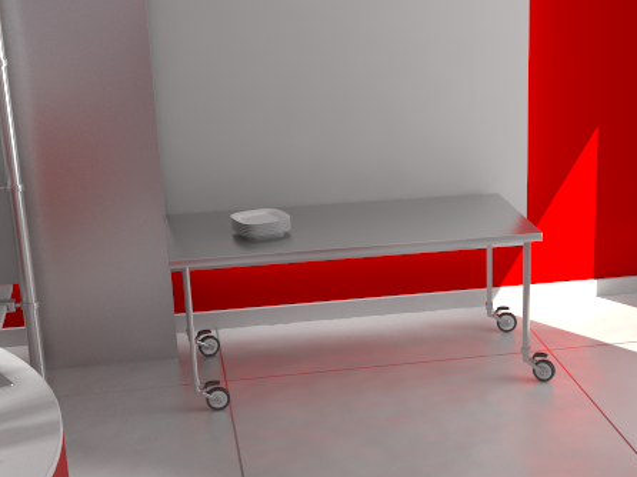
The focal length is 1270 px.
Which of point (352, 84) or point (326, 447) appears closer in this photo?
point (326, 447)

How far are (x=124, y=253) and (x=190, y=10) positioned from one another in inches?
43.6

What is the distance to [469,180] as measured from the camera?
6006 mm

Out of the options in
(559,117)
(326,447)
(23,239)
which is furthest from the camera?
(559,117)

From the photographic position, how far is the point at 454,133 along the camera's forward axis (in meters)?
5.93

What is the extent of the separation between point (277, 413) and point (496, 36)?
1999 millimetres

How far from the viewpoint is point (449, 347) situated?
595 centimetres

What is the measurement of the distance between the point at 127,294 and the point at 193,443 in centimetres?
103

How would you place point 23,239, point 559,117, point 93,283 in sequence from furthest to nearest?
point 559,117, point 93,283, point 23,239

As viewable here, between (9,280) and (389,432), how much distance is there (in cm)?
192

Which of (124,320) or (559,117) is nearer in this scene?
(124,320)

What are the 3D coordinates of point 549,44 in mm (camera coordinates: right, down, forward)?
(1127, -947, 6186)

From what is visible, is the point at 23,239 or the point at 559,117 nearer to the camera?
the point at 23,239

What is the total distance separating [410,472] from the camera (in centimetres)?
472

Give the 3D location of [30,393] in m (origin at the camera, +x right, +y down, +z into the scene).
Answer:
(-0.74, 0.40, 3.35)

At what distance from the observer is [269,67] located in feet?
18.8

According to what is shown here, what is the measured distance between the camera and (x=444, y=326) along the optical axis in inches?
245

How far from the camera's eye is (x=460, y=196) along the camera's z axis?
5951 millimetres

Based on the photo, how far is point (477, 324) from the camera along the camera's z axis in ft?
20.4

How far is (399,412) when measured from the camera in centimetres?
526

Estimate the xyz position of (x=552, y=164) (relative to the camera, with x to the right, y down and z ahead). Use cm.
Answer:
(118, -37, 636)

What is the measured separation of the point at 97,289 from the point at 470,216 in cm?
171

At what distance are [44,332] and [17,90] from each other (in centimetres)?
108
